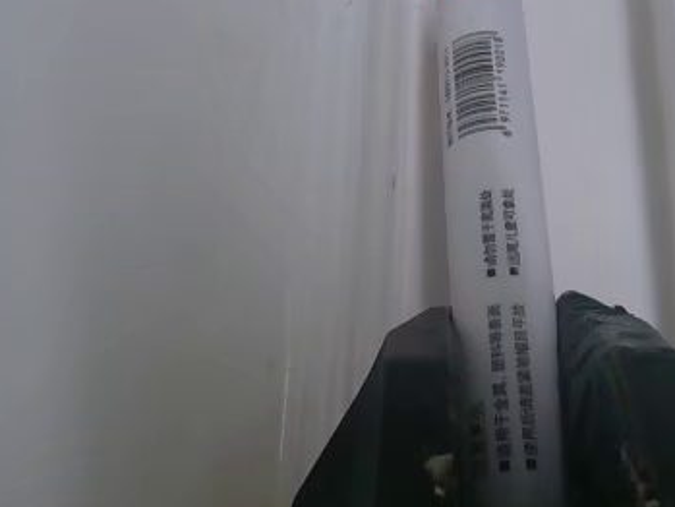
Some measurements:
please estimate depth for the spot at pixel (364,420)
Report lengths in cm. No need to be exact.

About 7 cm.

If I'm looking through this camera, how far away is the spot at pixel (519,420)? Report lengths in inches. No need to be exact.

About 3 in.

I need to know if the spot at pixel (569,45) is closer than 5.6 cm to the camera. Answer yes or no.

No.

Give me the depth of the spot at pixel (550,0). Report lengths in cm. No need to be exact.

About 14 cm.

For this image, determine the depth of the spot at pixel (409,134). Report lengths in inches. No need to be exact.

About 5 in.

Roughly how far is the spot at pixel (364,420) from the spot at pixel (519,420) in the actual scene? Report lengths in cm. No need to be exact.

About 2 cm.

